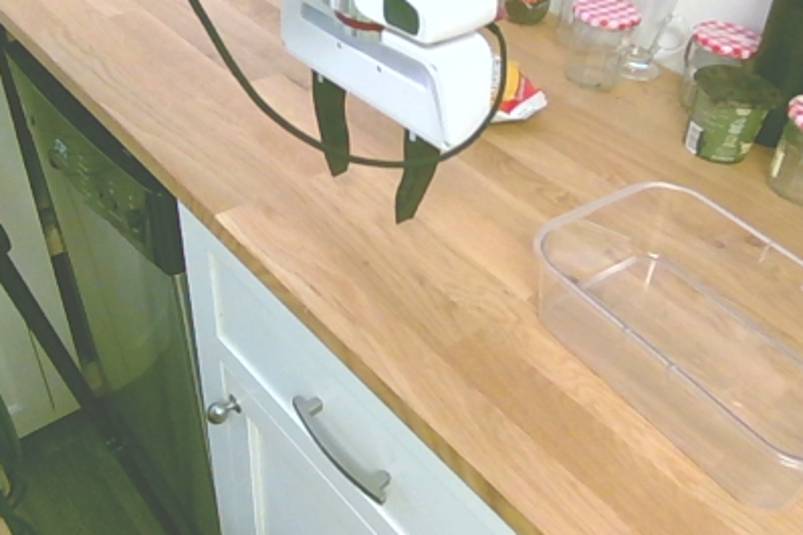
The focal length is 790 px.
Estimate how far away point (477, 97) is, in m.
0.532
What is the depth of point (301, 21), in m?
0.609
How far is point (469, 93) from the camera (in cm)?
52.5
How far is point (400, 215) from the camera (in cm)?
62.7
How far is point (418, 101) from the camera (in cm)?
54.6
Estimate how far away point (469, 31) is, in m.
0.512
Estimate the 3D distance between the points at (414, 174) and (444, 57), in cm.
11.8
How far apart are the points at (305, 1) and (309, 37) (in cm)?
2.7
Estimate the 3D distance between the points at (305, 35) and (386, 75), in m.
0.094
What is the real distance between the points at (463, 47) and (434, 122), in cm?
5.6
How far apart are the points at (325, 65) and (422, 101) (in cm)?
10.8
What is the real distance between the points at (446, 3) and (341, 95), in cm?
16.8
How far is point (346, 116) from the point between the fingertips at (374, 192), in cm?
6.8
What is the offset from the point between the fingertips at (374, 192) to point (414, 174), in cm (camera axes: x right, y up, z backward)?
3.6, 1.1, 6.7
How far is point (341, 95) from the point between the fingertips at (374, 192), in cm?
8.5
